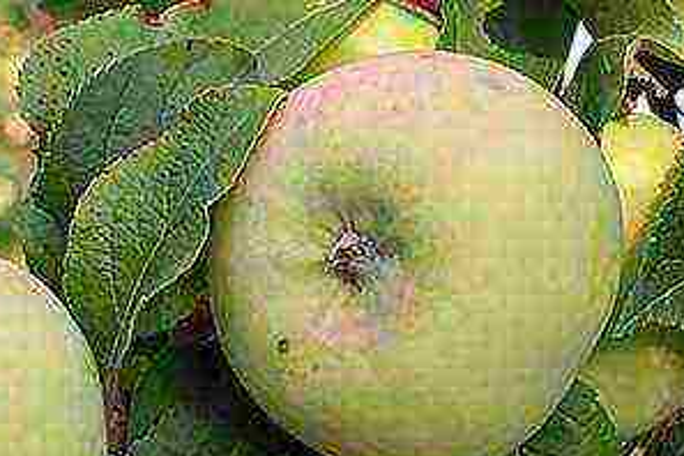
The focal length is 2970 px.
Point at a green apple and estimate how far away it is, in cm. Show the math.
Location: (418, 261)
Opposite edges: (312, 445), (523, 77)
Apparent size = √((523 - 312)² + (445 - 77)²) = 424 px
True size ≈ 7.9 cm
Depth = focal length · true size / apparent size = 2970 · 7.9 / 424 = 55.3 cm
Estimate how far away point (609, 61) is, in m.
0.577
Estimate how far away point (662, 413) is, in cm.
62.0
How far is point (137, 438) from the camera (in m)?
0.575
